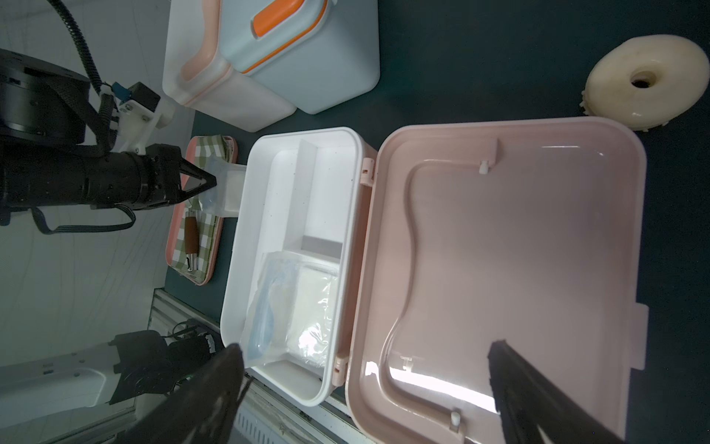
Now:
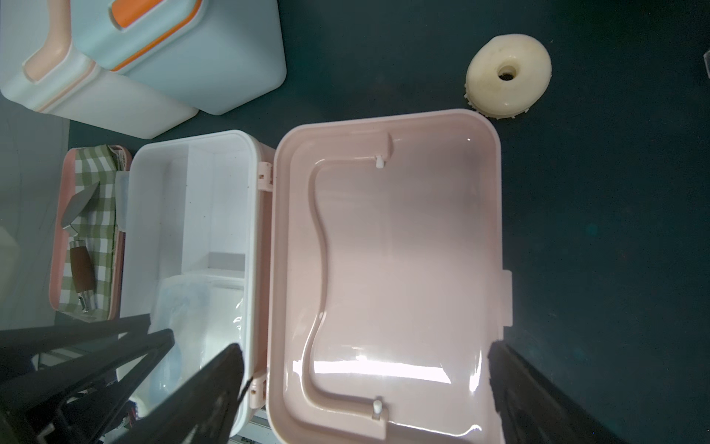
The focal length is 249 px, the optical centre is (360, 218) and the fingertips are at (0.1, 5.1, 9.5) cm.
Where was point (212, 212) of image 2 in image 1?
[310, 199]
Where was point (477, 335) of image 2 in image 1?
[592, 372]
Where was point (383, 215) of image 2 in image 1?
[484, 223]
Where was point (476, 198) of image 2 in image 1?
[604, 218]
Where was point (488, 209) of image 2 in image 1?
[621, 233]
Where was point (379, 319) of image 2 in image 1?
[467, 330]
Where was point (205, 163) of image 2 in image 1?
[309, 155]
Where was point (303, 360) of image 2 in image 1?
[382, 354]
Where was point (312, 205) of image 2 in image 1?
[407, 204]
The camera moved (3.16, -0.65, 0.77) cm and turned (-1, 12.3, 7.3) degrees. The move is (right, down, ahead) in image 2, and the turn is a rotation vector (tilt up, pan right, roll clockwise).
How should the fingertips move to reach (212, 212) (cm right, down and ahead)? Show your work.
In image 1: (310, 199)
Lens distortion: small
With the camera's turn undone = (310, 199) rotated by (1, -12.3, -7.3) degrees = (248, 204)
Parallax in x = 248 - 212 = 36 px
Pixels from centre = 248 - 360 = -112 px
Depth = (focal length × move right - pixels from centre × move ahead) / parallax = (249 × 3.16 - (-112) × 0.77) / 36 = (786.84 - (-86.24)) / 36 = 873.08 / 36 = 24.3 cm
Right of the camera = (x - centre x) × depth / focal length = (212 - 360) × 24.3 / 249 = -14.4 cm
Down from the camera = (y - centre y) × depth / focal length = (212 - 218) × 24.3 / 249 = -0.6 cm
Offset = (right, down, depth) - fingertips = (-14.4, -0.6, 24.3) - (0.1, 5.1, 9.5) = (-14.5, -5.7, 14.8) cm
Between the fingers? no
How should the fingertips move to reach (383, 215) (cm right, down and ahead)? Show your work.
In image 1: (484, 223)
Lens distortion: small
With the camera's turn undone = (484, 223) rotated by (1, -12.3, -7.3) degrees = (422, 207)
Parallax in x = 422 - 383 = 39 px
Pixels from centre = 422 - 360 = 62 px
Depth = (focal length × move right - pixels from centre × move ahead) / parallax = (249 × 3.16 - 62 × 0.77) / 39 = (786.84 - 47.74) / 39 = 739.1 / 39 = 19.0 cm
Right of the camera = (x - centre x) × depth / focal length = (383 - 360) × 19.0 / 249 = 1.8 cm
Down from the camera = (y - centre y) × depth / focal length = (215 - 218) × 19.0 / 249 = -0.2 cm
Offset = (right, down, depth) - fingertips = (1.8, -0.2, 19.0) - (0.1, 5.1, 9.5) = (1.7, -5.3, 9.5) cm
Between the fingers? no
